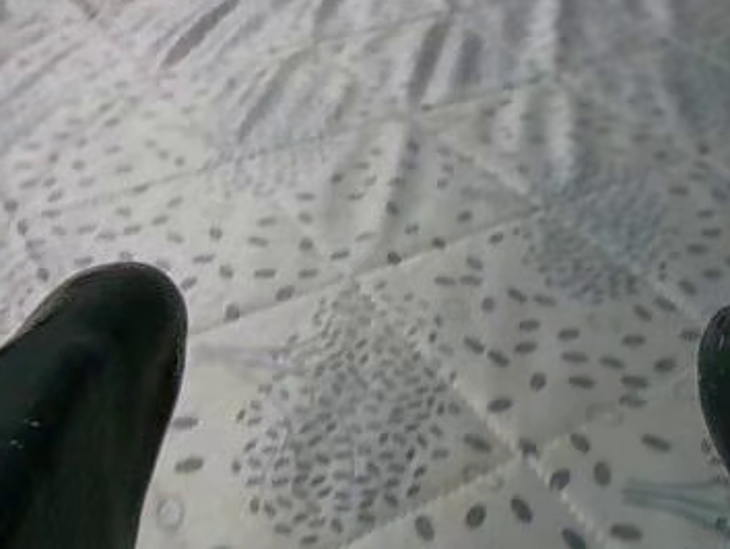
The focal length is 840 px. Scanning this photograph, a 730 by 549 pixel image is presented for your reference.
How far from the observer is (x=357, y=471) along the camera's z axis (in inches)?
10.06

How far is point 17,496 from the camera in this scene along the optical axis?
0.062 m

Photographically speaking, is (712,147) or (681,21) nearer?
(712,147)

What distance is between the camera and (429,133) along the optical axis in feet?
1.359

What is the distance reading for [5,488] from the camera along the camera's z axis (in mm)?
62

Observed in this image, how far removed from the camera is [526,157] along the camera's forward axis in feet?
1.306

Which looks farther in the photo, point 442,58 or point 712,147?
point 442,58

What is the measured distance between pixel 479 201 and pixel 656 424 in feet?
0.441

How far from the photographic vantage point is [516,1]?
0.554 metres

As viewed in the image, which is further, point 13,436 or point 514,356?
point 514,356

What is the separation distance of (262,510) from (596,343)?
5.23 inches

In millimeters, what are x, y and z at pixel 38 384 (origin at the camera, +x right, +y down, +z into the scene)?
(-27, 9, 71)

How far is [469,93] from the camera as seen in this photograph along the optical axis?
0.447 metres

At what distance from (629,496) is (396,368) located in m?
0.086

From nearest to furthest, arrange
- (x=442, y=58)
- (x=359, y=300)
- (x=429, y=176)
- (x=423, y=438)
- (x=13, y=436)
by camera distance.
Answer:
(x=13, y=436) → (x=423, y=438) → (x=359, y=300) → (x=429, y=176) → (x=442, y=58)

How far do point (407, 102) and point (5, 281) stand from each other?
217 millimetres

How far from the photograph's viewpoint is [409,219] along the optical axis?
1.171ft

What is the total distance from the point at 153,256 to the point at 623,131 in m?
0.240

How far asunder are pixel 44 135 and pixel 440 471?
26.7 centimetres

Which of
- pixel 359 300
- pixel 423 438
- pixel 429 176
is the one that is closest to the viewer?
pixel 423 438

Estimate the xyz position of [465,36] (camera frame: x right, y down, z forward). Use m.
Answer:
(0.061, -0.145, 0.507)

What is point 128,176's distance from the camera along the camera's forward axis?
0.382m

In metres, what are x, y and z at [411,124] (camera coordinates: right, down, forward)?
(0.023, -0.075, 0.419)
